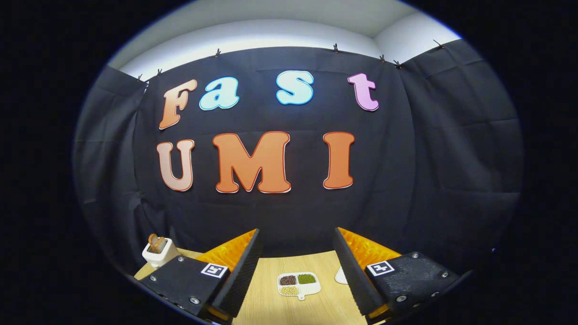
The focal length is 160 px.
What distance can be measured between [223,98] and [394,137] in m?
0.88

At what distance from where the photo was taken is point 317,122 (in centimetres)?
64.6

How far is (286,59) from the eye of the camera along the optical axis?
0.62 meters

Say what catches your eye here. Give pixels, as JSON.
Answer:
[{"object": "small square black-and-white marker", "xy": [214, 270]}]

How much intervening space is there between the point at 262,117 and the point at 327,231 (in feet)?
2.25

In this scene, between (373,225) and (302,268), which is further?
(373,225)

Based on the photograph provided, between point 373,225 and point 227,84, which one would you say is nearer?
point 227,84

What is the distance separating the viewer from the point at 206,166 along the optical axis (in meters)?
0.64

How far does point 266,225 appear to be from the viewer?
672 millimetres

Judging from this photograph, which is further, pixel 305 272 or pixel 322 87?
pixel 322 87

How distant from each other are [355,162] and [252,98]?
0.57 metres

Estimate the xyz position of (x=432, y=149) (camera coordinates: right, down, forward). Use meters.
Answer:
(0.768, -0.092, 0.577)

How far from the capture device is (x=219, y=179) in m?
0.65

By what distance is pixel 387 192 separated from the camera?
697 mm

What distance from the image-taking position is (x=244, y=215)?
66.5 cm

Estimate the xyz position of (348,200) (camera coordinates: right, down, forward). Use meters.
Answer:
(0.278, 0.204, 0.681)

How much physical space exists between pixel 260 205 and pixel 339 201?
359mm

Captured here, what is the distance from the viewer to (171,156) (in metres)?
0.64
